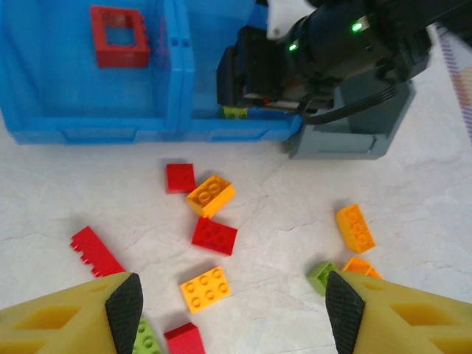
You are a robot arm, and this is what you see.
Operator: Up or down: where is the yellow brick at (206, 289) in the image relative to the orange brick at (211, 195)?
Robot: down
Operator: keeping the gripper still, which horizontal direction in the frame should the orange brick at (211, 195) go to line up with it?
Robot: right
Operator: Quick check: is the yellow brick at (206, 289) left or right of the hand in the frame?
Robot: left
